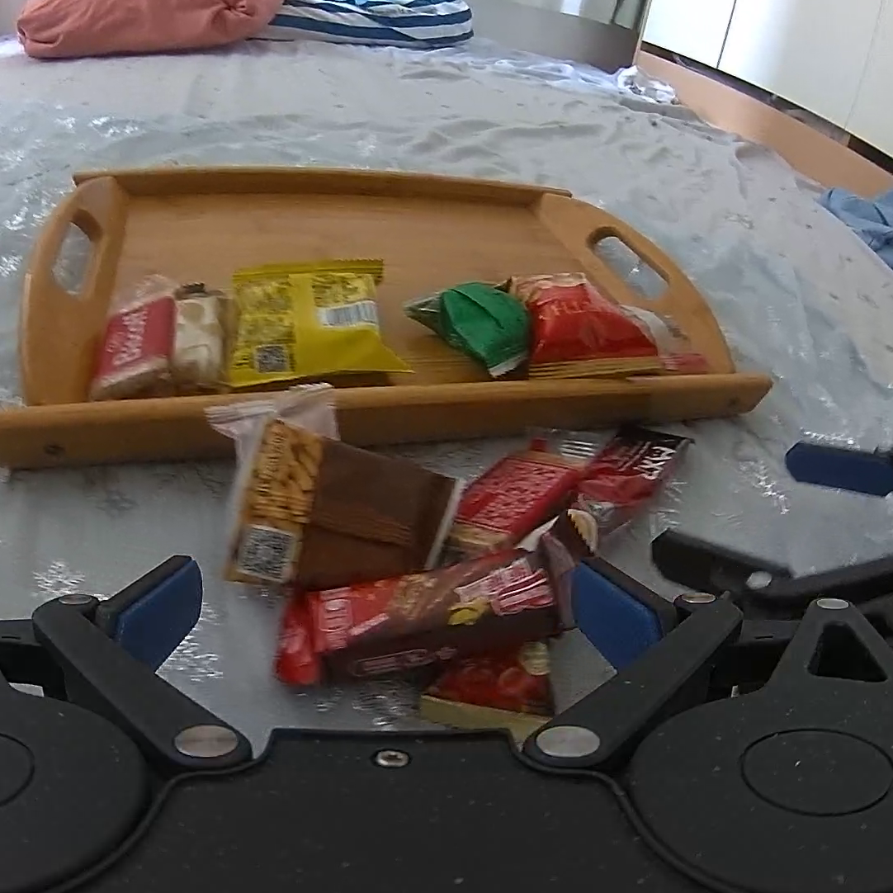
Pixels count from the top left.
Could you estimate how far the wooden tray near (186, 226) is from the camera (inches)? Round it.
14 inches
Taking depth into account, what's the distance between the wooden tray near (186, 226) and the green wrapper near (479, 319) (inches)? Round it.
8 inches
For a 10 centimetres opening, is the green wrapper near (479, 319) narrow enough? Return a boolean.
True
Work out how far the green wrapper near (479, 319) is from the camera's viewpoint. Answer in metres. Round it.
0.27 metres
